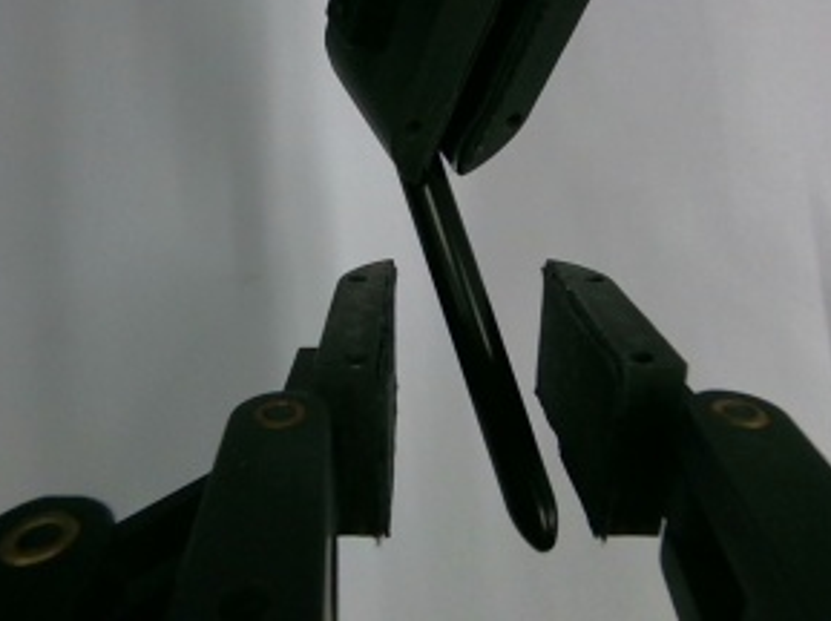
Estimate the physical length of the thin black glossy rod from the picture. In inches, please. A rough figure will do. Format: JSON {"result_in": 2}
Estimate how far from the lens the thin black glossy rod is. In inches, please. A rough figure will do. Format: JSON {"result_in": 4}
